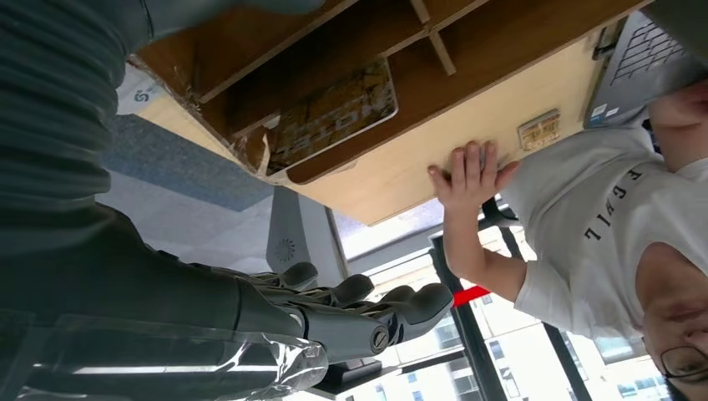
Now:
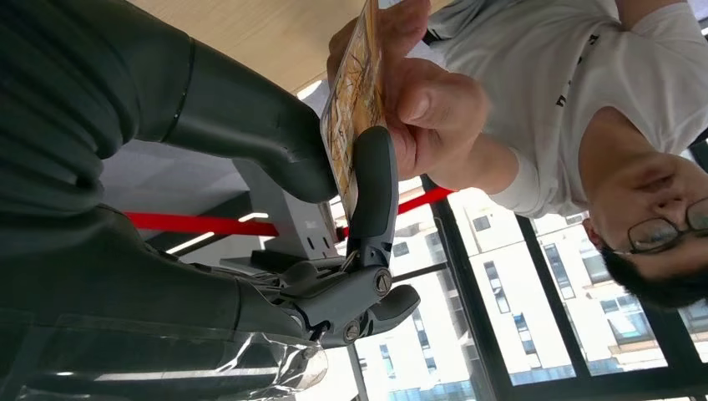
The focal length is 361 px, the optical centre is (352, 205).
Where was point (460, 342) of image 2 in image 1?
out of view
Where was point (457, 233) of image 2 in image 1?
[474, 322]
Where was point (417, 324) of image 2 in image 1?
out of view
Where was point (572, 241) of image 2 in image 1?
hidden
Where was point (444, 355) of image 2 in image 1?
out of view
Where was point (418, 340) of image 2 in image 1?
out of view
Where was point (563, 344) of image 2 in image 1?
out of view
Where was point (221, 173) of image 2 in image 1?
[236, 258]
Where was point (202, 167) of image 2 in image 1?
[219, 253]
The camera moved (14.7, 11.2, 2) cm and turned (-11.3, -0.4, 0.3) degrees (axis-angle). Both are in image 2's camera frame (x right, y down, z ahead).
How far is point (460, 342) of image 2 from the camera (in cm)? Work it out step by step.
Same point in image 1: out of view, so can't triangulate
Depth by eye ≈ 354.8 cm
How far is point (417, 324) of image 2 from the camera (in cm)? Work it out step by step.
Same point in image 1: out of view, so can't triangulate
Depth by eye ≈ 377.4 cm
